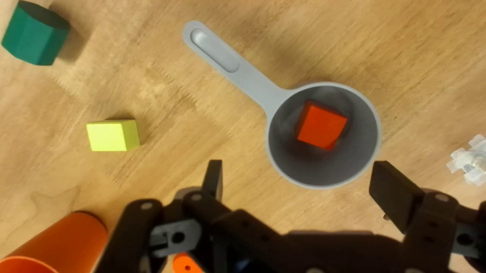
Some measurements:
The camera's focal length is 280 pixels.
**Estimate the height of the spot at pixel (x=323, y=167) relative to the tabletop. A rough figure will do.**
4 centimeters

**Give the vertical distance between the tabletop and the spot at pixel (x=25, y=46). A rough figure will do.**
4 centimeters

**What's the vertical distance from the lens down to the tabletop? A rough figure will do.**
26 centimeters

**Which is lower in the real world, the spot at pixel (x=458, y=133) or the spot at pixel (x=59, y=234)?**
The spot at pixel (x=458, y=133)

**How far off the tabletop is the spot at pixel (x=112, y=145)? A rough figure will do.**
3 centimeters

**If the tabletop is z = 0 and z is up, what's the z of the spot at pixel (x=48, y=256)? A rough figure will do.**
8 centimeters

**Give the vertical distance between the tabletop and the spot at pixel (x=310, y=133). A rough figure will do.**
4 centimeters

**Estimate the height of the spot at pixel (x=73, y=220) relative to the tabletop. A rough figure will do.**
2 centimeters

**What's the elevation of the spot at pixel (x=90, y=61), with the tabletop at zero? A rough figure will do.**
0 centimeters

